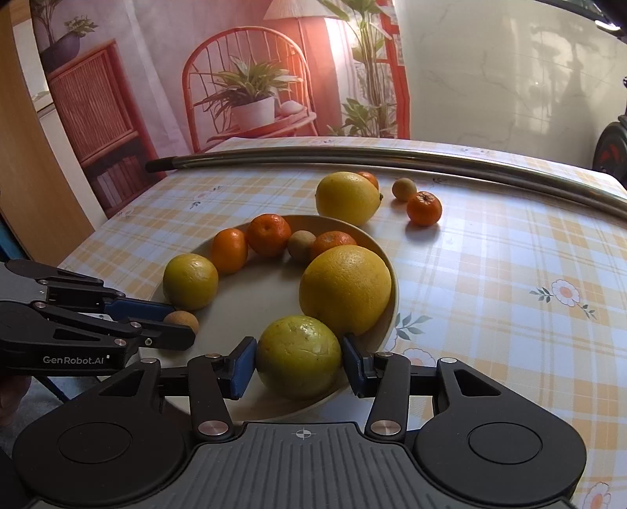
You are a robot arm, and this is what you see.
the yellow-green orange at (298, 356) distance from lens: 121 mm
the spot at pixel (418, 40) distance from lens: 916 mm
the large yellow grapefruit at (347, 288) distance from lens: 161 mm
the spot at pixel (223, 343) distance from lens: 209 mm
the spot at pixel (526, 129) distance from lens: 933 mm
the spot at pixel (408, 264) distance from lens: 236 mm
